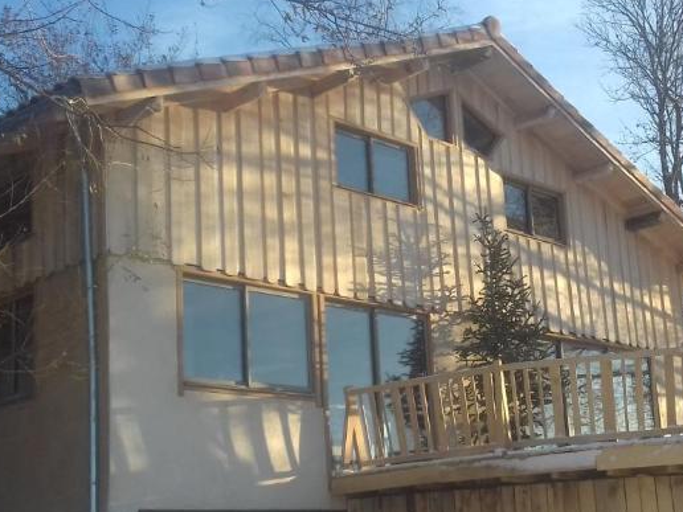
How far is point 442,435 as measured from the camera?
11900 mm

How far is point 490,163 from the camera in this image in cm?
1603

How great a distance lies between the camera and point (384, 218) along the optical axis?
14301 millimetres

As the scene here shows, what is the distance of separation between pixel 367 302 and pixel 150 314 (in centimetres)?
289

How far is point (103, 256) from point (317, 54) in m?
3.35

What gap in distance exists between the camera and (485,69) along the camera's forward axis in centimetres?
1604

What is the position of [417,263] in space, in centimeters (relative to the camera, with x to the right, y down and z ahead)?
(92, 10, 1446)

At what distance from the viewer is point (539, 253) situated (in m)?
16.1

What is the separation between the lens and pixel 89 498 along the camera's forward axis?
1115 cm

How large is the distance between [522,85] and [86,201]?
22.2ft

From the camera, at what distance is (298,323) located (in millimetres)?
12992

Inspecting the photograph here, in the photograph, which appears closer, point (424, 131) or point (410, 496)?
point (410, 496)

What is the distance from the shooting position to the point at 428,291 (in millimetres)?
14450

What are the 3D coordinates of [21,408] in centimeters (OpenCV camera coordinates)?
(-324, 156, 1256)

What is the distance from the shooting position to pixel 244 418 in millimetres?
12214

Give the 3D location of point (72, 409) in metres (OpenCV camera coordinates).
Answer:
(-2.55, 1.46, 11.67)

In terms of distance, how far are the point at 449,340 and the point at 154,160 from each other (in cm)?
440

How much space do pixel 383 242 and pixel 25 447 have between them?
15.0ft

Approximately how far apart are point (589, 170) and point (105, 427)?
8645 millimetres

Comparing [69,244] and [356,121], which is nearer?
[69,244]

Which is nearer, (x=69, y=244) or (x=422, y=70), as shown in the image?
(x=69, y=244)
